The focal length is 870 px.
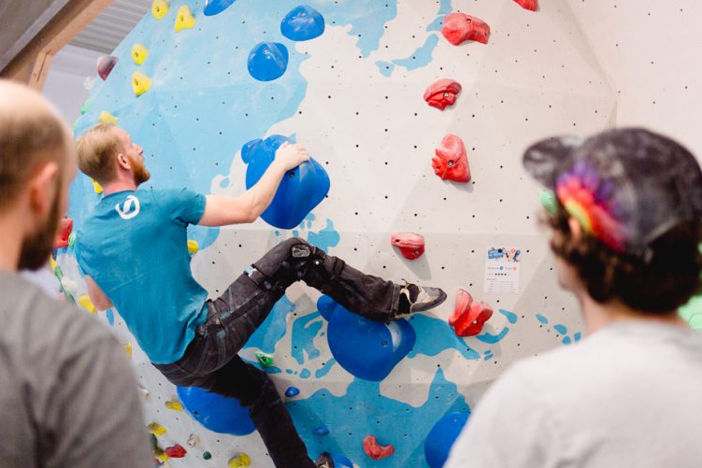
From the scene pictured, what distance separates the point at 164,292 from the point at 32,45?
6.10m

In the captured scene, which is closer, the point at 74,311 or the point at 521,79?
the point at 74,311

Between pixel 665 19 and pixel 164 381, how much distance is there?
8.21 feet

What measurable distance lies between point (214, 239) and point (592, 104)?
1.59m

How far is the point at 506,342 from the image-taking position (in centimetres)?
320

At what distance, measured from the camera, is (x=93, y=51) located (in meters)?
9.85

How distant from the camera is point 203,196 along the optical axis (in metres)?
3.02

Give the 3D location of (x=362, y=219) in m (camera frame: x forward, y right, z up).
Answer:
(3.17, 0.04, 0.05)

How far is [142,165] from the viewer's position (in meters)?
3.17

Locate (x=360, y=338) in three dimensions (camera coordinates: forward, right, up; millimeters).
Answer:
(3167, 33, -379)

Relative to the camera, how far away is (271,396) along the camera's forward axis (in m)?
3.29

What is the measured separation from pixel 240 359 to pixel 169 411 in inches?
20.9

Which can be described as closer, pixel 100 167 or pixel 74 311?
pixel 74 311

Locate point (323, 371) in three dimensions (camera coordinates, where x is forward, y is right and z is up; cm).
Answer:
(325, -10, -51)

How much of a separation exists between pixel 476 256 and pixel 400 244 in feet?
0.94

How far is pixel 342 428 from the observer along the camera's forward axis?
3.27 metres

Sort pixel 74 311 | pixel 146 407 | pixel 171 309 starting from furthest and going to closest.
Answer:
pixel 146 407 → pixel 171 309 → pixel 74 311

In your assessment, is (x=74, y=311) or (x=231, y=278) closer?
(x=74, y=311)

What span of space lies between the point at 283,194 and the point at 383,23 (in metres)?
0.80

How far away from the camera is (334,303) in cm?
323

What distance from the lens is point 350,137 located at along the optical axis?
3236 millimetres

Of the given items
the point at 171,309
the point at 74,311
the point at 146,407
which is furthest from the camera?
the point at 146,407

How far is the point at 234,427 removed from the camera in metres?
3.43
